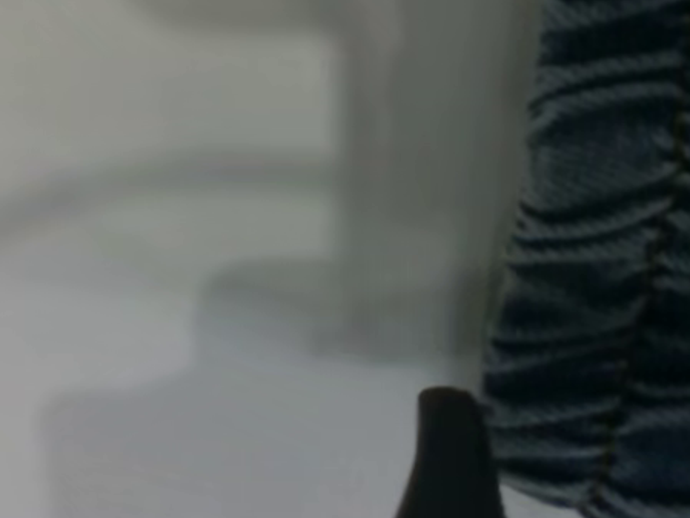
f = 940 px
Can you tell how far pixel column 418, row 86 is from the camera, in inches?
Approx. 8.7 inches.

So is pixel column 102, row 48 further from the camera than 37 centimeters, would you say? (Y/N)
N.

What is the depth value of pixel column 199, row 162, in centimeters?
Approx. 22.0 centimeters.

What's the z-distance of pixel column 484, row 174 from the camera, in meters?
Approx. 0.226 meters.

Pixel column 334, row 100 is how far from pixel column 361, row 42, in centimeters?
Approx. 1.5 centimeters.

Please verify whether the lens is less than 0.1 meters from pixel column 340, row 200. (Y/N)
N.

